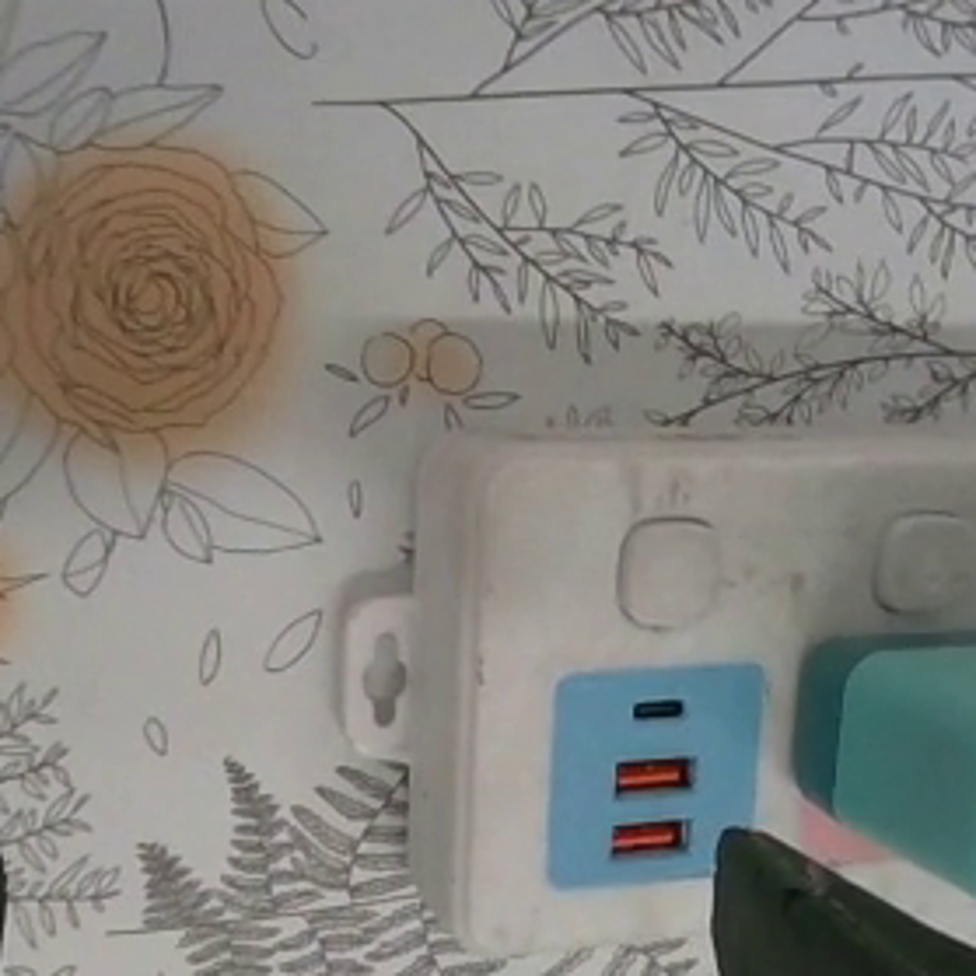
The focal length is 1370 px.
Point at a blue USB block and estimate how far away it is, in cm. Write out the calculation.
Position in the image: (652, 771)
Endpoints: (655, 669), (655, 879)
Apparent size = 879 − 669 = 210 px
Real size ≈ 3.3 cm
Distance = focal length × real size ÷ apparent size = 1370 × 3.3 ÷ 210 = 21.5 cm
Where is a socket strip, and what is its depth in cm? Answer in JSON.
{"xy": [575, 554], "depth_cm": 19.4}
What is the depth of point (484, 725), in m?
0.198
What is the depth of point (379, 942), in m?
0.237
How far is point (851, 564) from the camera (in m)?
0.205
